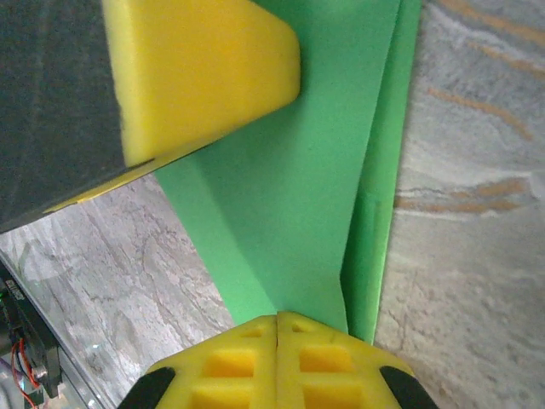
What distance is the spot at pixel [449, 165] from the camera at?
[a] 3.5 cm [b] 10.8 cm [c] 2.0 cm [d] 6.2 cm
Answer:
[d]
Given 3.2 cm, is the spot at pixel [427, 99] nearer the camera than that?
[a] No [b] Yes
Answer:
[a]
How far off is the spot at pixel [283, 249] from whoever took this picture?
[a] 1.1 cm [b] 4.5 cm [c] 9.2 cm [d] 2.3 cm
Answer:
[c]
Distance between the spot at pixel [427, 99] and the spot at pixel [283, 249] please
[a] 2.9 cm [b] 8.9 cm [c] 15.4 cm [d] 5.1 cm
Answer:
[d]
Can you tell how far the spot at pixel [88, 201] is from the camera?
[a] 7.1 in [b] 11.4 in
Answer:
[a]
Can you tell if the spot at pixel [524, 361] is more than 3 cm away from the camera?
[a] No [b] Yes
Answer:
[b]
